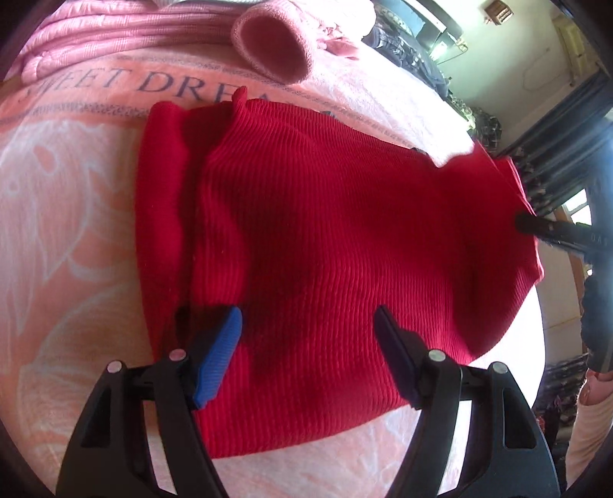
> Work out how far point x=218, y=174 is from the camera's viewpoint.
Approximately 13.5 centimeters
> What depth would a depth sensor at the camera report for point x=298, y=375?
Approximately 11.5 centimeters
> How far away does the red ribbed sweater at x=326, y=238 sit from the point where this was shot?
Approximately 14.6 centimeters
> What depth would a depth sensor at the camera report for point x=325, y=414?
Approximately 10.8 centimeters
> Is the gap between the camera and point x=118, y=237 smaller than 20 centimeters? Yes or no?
Yes
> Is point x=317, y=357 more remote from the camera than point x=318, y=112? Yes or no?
No
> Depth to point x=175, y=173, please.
Approximately 12.2 centimeters
